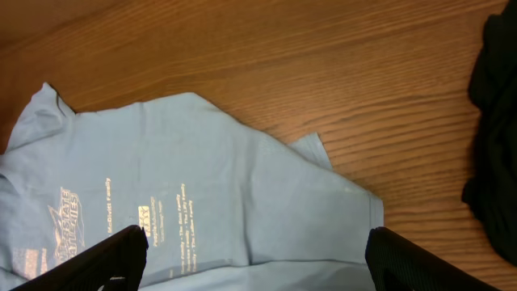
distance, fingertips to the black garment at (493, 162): 10.1 inches
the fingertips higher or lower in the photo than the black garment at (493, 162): lower
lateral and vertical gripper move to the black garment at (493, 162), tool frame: right 8.4 inches, down 1.6 inches
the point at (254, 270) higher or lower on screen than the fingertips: lower
